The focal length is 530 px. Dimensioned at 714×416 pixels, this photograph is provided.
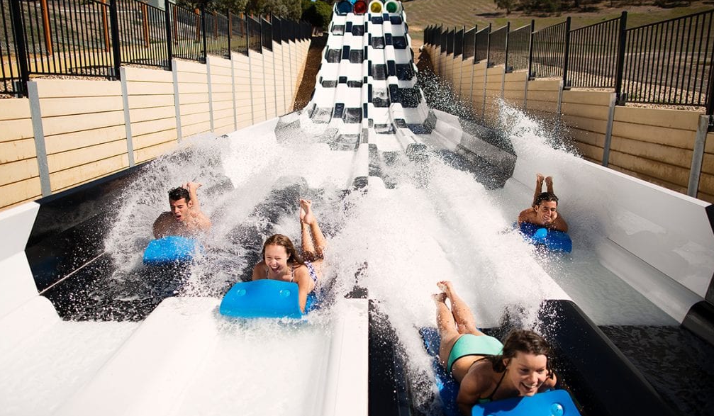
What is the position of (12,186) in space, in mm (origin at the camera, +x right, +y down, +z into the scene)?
(-2013, -129, 3102)

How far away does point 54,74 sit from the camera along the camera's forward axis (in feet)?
11.9

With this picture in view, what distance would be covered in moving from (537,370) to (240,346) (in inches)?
49.3

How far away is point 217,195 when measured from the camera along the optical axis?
4964mm

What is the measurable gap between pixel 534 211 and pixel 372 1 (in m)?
11.3

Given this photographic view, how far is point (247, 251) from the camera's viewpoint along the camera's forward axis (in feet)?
11.6

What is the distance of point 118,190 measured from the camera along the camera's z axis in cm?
362

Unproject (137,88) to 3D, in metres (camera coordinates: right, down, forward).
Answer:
(-1.98, -1.08, 4.80)

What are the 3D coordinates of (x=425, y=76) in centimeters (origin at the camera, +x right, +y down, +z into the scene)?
(195, -372, 1505)

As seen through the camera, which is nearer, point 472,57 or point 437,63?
point 472,57

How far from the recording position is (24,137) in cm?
321

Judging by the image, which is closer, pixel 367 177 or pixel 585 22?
pixel 367 177

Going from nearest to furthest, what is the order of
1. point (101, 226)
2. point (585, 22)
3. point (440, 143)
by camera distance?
1. point (101, 226)
2. point (440, 143)
3. point (585, 22)

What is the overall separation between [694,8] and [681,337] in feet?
102

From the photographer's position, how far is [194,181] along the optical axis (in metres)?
4.89

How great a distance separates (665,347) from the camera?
237 cm

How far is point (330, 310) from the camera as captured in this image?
2.56 meters

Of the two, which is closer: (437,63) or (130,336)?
(130,336)

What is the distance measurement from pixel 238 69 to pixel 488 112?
4330 millimetres

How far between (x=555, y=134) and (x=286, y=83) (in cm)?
845

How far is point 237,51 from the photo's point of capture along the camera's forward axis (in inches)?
345

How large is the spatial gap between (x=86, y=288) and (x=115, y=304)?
0.32 m

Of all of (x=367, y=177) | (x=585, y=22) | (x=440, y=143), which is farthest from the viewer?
(x=585, y=22)
